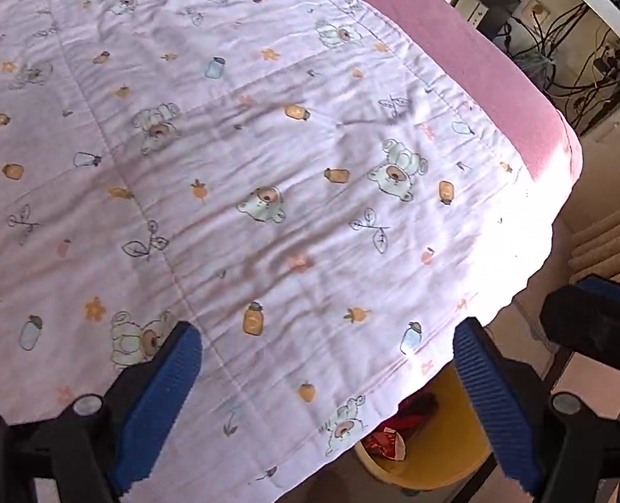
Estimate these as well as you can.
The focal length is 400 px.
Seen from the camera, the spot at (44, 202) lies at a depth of 279 millimeters.
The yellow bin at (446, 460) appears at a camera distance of 588 millimeters.
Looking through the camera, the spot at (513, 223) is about 358 millimeters away.
